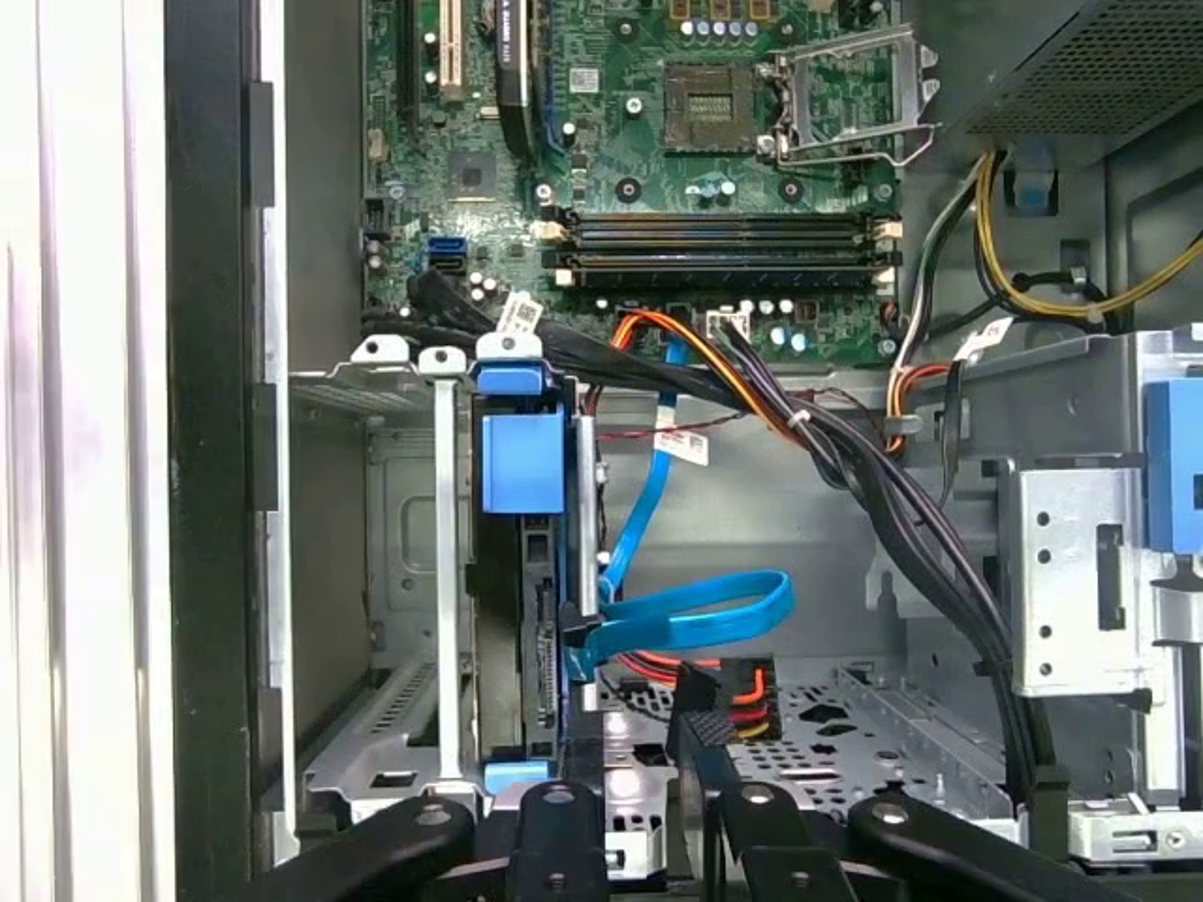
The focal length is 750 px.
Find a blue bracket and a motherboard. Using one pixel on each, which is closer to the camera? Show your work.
Blue bracket: pixel (1175, 399), depth ≈ 19.1 cm
Motherboard: pixel (604, 158), depth ≈ 34.1 cm
Comparison: 19.1 < 34.1
Answer: blue bracket
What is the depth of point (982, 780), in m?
0.224
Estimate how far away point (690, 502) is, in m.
0.358
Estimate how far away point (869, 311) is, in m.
0.344
